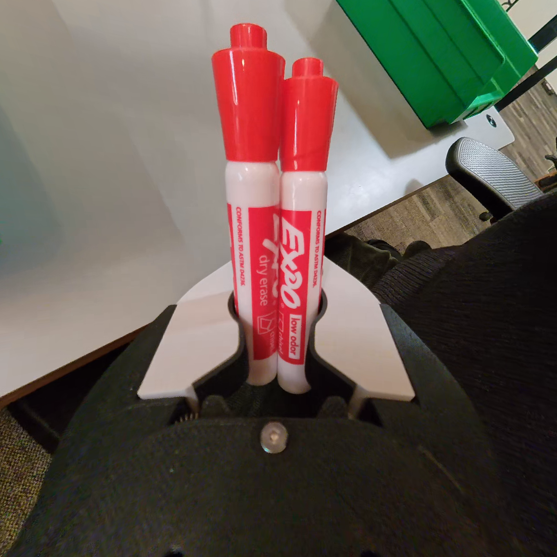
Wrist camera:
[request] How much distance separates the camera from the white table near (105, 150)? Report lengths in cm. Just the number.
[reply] 16.2
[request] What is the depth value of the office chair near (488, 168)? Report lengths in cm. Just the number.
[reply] 28.6
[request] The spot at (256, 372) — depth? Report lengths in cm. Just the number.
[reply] 10.3
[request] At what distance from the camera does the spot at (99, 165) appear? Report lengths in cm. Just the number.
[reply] 15.8
